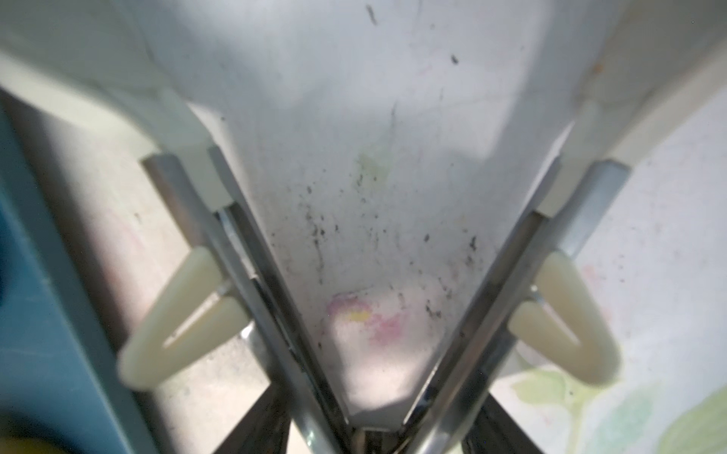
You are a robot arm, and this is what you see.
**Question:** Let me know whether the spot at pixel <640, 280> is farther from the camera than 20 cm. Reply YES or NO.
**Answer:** NO

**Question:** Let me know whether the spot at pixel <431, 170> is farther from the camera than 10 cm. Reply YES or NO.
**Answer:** NO

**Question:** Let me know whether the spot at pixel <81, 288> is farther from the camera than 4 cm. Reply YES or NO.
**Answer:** YES

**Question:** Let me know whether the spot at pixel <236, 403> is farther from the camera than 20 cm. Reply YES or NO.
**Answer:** NO

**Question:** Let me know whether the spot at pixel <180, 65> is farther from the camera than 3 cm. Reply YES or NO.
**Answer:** YES

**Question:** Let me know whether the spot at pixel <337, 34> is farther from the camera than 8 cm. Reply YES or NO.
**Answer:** NO

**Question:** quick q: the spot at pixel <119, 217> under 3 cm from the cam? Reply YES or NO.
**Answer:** NO

